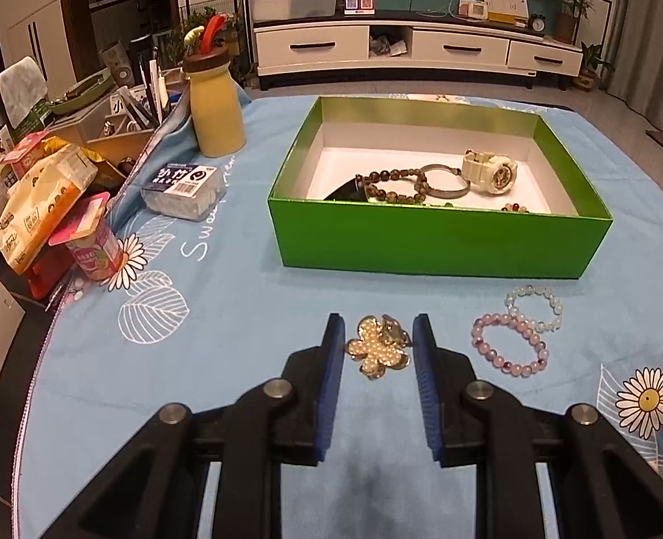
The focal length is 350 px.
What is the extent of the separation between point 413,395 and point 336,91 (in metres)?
1.77

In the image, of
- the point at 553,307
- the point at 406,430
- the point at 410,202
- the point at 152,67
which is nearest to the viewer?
the point at 406,430

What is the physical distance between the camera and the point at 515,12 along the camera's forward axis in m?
1.54

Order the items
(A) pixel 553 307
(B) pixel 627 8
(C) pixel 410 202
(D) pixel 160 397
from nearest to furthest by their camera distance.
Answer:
(D) pixel 160 397, (A) pixel 553 307, (C) pixel 410 202, (B) pixel 627 8

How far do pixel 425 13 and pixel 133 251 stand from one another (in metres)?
2.09

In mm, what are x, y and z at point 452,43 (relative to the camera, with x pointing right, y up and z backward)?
(634, 1236, -1537)

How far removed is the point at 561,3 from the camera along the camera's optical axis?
4.719 feet

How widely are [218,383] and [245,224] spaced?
167 millimetres

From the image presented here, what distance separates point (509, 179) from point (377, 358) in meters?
0.31

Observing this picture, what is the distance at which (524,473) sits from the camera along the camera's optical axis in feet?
0.17

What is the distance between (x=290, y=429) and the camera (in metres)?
0.07

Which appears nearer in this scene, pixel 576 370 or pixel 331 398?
pixel 331 398

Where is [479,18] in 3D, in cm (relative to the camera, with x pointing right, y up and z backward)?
(86.2, 151.7, -156.8)

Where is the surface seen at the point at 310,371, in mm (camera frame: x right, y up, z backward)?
(-6, -28, -95)

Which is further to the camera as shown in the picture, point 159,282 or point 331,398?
point 159,282

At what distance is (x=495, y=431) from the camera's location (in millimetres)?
63

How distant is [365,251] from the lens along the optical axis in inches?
10.73

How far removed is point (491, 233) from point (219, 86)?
0.36 meters

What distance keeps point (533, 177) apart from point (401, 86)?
1.61 m

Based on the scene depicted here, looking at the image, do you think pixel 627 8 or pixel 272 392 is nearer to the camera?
pixel 272 392

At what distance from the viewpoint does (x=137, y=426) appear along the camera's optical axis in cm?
20.8

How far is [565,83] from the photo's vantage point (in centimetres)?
173.2

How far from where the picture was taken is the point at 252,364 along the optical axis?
24.2 cm
